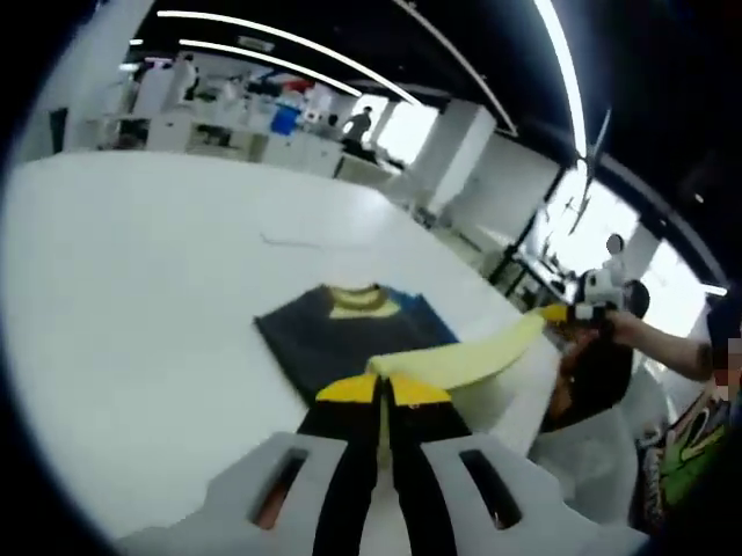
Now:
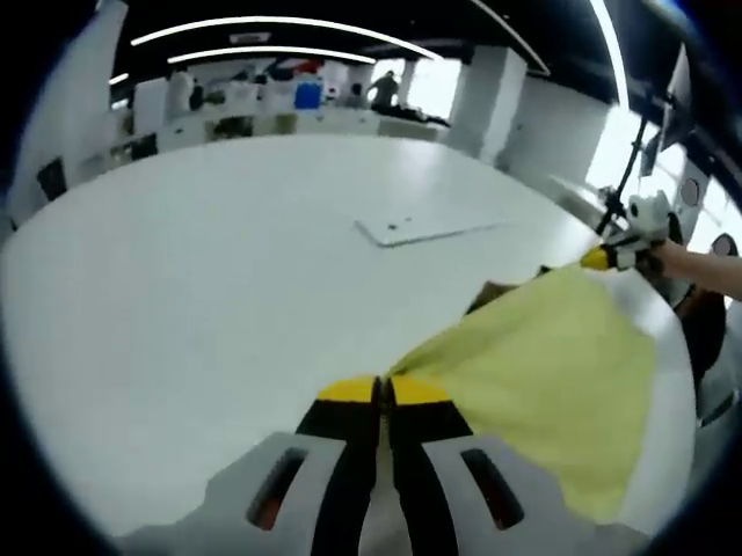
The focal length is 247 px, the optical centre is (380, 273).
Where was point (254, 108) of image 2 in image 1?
[236, 120]
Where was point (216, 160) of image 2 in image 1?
[199, 173]
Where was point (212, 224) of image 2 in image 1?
[194, 216]
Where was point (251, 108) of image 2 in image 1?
[233, 120]
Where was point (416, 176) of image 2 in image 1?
[321, 211]
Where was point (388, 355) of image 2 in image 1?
[250, 278]
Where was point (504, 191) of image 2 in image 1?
[393, 231]
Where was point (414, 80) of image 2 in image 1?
[390, 120]
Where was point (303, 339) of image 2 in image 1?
[222, 266]
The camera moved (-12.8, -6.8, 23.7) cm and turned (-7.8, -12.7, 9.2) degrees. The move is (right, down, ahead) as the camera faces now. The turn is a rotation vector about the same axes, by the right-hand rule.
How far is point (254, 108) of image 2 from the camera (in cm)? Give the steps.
Match in image 1: (236, 120)
Lens distortion: too large to triangulate
Depth ~ 144.2 cm
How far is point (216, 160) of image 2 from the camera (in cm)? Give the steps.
Match in image 1: (199, 173)
Lens distortion: too large to triangulate
Depth ~ 39.5 cm
